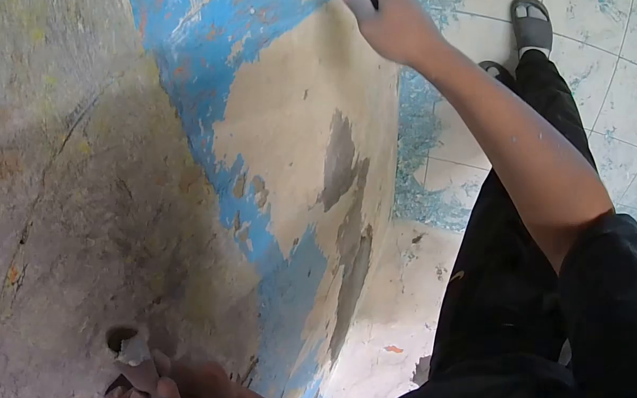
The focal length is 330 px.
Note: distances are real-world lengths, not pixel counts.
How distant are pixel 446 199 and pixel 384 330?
635 millimetres

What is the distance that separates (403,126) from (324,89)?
811 mm

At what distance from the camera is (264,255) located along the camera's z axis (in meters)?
0.399

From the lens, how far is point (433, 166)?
1282 millimetres

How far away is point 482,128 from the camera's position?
26.7 centimetres

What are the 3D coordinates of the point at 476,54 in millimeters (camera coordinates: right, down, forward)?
(491, -449, 862)

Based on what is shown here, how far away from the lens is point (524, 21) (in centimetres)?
69.0

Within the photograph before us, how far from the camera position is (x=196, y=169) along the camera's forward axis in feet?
0.810

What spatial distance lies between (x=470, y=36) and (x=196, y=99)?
0.920m

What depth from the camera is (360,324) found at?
1266 millimetres

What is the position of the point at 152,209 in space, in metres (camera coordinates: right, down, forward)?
(-0.118, 0.007, 0.211)

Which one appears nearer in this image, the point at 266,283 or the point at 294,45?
the point at 294,45

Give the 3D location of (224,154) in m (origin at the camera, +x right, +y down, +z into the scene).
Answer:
(-0.083, -0.039, 0.280)

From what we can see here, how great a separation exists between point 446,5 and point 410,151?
2.005ft

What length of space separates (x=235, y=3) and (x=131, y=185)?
172 millimetres

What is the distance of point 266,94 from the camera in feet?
1.049

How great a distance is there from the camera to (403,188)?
143.5 cm

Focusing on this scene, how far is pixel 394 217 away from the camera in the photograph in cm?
160.5

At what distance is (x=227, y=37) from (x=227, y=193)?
14.0 centimetres
